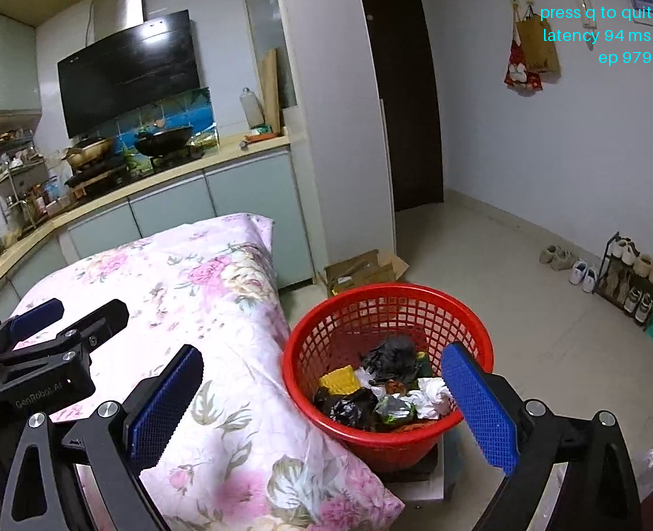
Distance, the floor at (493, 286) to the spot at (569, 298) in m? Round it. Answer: ~0.4m.
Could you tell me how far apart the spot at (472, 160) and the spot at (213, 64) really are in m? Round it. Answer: ~1.9m.
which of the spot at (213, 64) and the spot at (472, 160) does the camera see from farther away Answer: The spot at (472, 160).
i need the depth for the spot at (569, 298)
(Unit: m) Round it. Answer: ~1.1m.
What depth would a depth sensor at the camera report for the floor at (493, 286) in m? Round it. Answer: ~1.3m.
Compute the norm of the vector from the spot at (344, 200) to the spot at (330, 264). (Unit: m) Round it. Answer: ~0.3m.
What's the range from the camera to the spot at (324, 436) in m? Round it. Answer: ~0.2m.
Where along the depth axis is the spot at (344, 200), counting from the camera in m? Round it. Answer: ~1.1m.
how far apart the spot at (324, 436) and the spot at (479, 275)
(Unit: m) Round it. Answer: ~1.4m.
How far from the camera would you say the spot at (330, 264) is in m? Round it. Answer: ~1.2m.
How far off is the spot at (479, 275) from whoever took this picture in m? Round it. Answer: ~1.4m.
